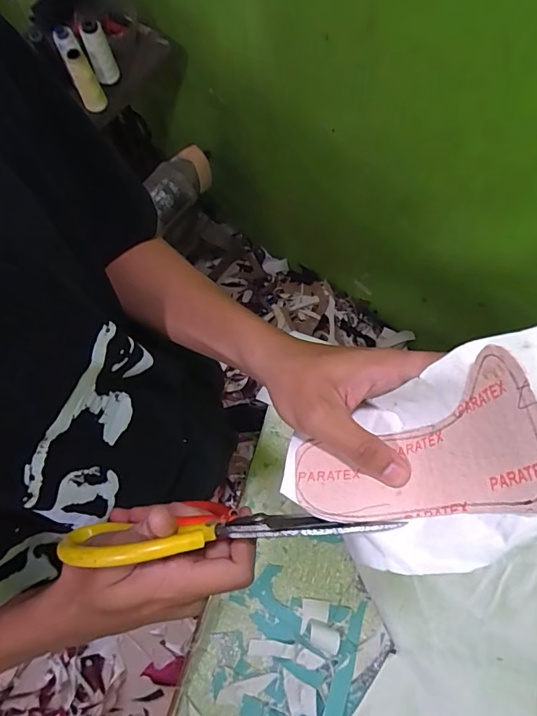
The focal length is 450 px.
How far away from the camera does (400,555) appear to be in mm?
248

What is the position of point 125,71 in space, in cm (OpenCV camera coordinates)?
(-29.5, -58.9, 93.3)

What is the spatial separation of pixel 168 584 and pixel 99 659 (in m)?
1.374

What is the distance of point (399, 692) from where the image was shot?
617mm

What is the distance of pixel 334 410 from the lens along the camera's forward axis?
0.259 meters

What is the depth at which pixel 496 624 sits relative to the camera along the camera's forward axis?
2.127 feet

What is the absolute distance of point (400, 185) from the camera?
3.051 feet

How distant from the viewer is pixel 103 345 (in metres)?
0.301

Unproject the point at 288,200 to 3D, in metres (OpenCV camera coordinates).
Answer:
(0.057, -0.438, 1.258)

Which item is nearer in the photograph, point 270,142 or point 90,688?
point 270,142

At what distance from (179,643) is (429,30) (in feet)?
5.091

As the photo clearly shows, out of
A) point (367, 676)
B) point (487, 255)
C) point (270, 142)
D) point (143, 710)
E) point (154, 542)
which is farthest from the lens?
point (143, 710)

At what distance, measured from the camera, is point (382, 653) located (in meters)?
0.642

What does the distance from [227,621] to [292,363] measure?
0.555m

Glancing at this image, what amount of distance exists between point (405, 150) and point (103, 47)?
1.959 ft

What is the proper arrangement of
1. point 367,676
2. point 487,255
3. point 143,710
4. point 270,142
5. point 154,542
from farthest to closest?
point 143,710, point 270,142, point 487,255, point 367,676, point 154,542

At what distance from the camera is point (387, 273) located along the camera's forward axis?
3.941 ft

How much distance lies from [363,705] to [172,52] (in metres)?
1.187

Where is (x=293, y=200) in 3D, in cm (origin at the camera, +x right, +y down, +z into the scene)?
(6.9, -43.6, 124.5)

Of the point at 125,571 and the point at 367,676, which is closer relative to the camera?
the point at 125,571

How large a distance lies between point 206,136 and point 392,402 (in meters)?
1.160

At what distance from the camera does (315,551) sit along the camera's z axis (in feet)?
2.251

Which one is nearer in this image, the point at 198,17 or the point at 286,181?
the point at 198,17
